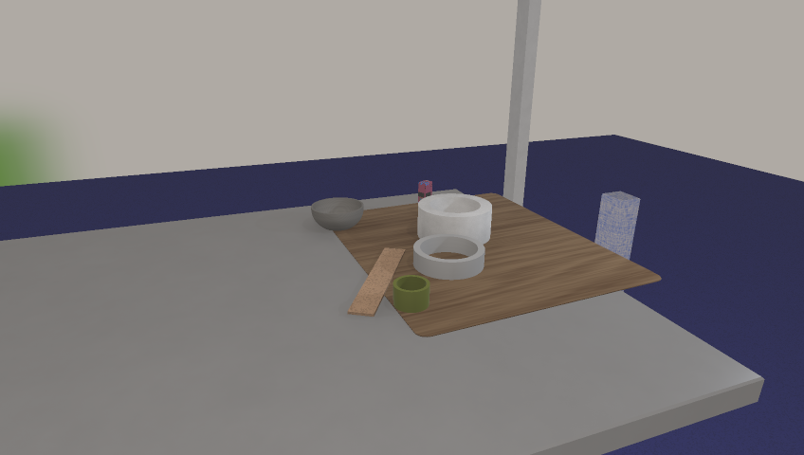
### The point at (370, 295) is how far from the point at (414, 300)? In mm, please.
~62 millimetres

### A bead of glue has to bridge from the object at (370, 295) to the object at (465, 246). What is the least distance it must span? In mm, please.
~17 millimetres

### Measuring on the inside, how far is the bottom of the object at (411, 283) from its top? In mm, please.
~19 millimetres

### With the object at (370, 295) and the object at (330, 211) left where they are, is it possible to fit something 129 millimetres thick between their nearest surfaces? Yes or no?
no

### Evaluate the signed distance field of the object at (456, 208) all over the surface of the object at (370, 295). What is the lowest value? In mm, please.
~43 millimetres

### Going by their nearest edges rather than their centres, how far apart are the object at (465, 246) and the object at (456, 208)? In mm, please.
~4 millimetres

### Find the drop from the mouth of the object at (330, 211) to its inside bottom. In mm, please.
~31 millimetres

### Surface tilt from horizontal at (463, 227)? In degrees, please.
~90°

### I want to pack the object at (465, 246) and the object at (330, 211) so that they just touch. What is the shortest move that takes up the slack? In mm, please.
~130 millimetres

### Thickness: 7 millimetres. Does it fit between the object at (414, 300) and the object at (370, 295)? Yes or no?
yes

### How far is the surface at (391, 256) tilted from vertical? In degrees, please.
~90°

